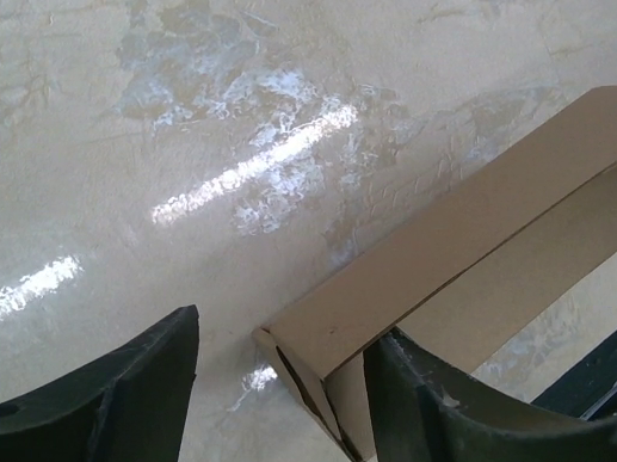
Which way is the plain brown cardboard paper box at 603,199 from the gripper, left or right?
I'd say right.
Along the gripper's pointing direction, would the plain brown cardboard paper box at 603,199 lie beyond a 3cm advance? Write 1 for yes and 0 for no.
1
